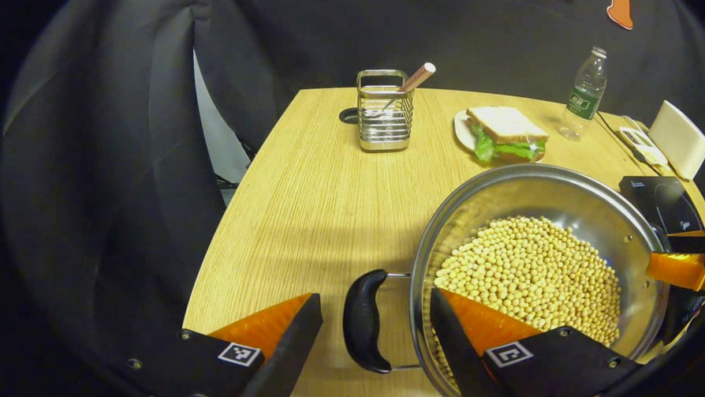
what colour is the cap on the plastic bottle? The bottle's cap is white.
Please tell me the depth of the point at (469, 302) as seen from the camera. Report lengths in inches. 4.8
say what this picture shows A gripper's view of a light wood table with a big metal pot of dried beans, a wire utensil holder, a sandwich on a plate and a plastic bottle.
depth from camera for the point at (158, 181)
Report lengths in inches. 17.1
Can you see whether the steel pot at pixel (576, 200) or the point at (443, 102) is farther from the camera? point at (443, 102)
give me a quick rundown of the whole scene A wood-grain table stands against dark fabric, with a large metal pot of pale round beans at the front right. Behind it are a metal wire holder, a sandwich with lettuce on a plate and a clear bottle with a green label, with a black flat device and some white items over on the right. Black and orange gripper fingers with printed markers show along the bottom edge.
